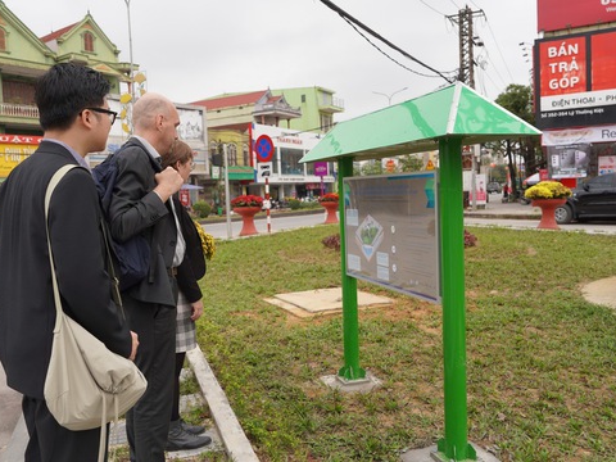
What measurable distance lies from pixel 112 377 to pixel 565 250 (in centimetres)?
986

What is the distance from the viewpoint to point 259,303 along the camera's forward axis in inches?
259

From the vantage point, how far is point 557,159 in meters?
25.0

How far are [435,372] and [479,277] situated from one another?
157 inches

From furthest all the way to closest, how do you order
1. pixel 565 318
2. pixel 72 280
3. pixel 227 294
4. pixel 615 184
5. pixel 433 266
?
1. pixel 615 184
2. pixel 227 294
3. pixel 565 318
4. pixel 433 266
5. pixel 72 280

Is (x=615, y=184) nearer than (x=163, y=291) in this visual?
No

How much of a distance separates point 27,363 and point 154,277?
667 millimetres

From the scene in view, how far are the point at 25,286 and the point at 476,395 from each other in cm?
292

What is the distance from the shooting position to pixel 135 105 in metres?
2.58

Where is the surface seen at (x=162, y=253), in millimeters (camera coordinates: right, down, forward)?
(-643, 99, 2319)

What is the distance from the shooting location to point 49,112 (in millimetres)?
1802

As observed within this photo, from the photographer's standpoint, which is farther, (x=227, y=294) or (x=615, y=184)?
(x=615, y=184)

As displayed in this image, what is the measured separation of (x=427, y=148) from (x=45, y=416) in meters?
2.49

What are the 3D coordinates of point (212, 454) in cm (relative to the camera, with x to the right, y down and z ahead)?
(-52, 121, 285)

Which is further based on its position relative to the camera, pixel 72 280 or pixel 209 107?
pixel 209 107

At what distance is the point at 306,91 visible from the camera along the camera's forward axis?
185 feet

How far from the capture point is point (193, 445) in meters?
2.93

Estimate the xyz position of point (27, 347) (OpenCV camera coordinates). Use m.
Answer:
(-0.89, 0.37, 1.65)

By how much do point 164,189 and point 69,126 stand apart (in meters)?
0.50

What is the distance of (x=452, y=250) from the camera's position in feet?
8.60

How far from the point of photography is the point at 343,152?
3.36m

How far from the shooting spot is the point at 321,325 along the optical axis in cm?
542

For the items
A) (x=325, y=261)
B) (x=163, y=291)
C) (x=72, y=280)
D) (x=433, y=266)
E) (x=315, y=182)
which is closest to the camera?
(x=72, y=280)
